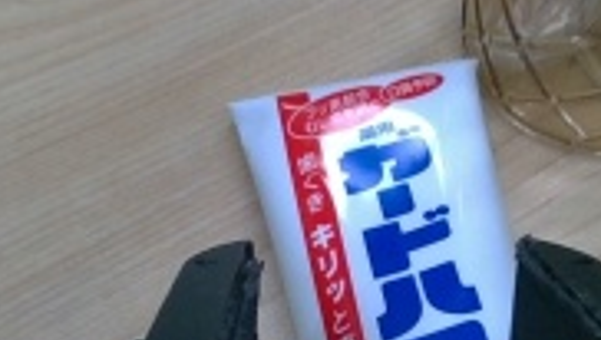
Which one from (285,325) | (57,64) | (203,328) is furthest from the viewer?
(57,64)

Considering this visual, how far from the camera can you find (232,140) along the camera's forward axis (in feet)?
0.597

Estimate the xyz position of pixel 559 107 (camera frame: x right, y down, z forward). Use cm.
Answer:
(5.9, -1.4, 16.4)

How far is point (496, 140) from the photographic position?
0.590ft

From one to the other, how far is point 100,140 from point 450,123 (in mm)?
87

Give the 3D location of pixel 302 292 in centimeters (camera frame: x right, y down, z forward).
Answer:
(0.0, 2.5, 14.2)

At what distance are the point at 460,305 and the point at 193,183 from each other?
75 mm

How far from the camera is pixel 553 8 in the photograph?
14.5 centimetres

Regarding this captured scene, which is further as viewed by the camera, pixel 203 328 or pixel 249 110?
pixel 249 110

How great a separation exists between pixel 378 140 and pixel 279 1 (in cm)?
6.6

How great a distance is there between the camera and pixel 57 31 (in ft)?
0.656

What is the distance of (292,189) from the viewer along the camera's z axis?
0.152m

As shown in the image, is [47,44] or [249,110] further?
[47,44]

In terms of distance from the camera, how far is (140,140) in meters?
0.183

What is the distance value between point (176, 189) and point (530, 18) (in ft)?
0.291

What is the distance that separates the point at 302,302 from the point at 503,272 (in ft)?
0.130

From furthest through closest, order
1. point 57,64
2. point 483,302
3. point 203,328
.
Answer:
point 57,64 > point 483,302 > point 203,328

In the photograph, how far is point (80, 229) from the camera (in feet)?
0.564

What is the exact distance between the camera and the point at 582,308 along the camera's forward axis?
3.12 inches

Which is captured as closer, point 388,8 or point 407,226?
point 407,226

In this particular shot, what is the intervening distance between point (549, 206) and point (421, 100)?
1.72 inches

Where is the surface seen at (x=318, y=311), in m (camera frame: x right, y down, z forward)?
(0.004, 0.028, 0.139)

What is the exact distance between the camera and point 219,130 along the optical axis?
18.4 centimetres
